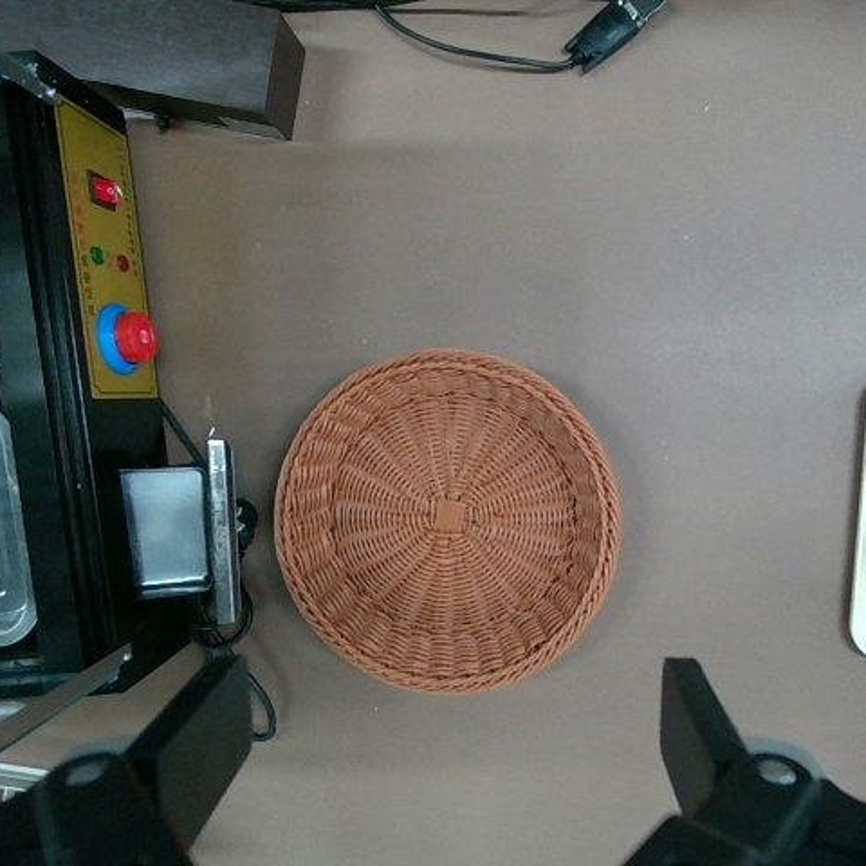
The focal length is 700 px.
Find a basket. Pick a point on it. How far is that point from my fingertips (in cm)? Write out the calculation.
Where the fingertips would meet: at (461, 666), depth ~ 16.3 cm
Basket: at (450, 506), depth ~ 62.2 cm
Forward = object depth - fingertip depth = 62.2 - 16.3 = 45.9 cm
Right of the fingertips ~ -4.4 cm
Down from the fingertips ~ 0.4 cm
Distance = sqrt(forward**2 + right**2 + down**2) = sqrt(45.9**2 + (-4.4)**2 + 0.4**2) = 46.1 cm
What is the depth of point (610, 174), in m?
0.615
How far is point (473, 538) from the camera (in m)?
0.625
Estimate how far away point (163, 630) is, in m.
0.600
